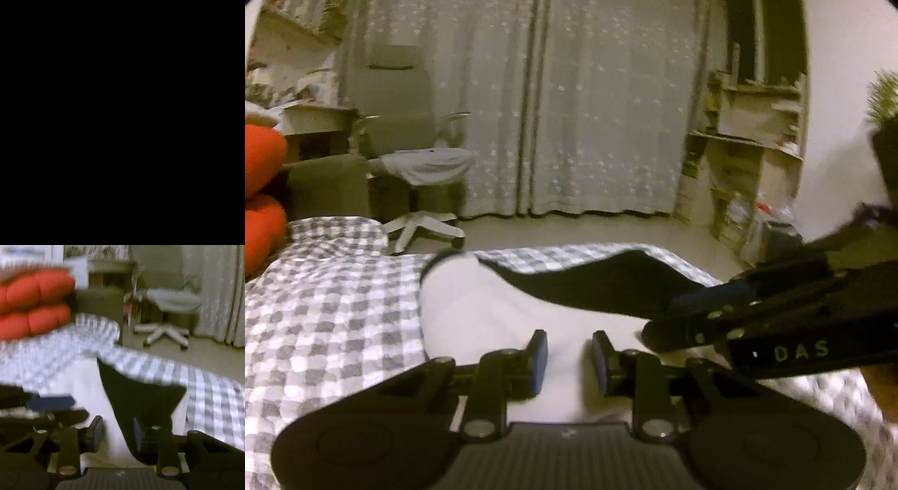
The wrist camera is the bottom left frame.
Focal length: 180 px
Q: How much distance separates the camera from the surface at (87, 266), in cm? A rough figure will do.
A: Approximately 104 cm
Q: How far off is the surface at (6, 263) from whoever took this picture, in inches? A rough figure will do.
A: Approximately 16 in
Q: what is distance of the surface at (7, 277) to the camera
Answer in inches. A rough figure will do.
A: Approximately 18 in
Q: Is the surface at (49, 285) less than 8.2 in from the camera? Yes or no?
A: No
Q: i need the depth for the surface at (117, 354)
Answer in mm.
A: Approximately 424 mm
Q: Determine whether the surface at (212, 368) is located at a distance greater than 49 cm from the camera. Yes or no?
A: Yes
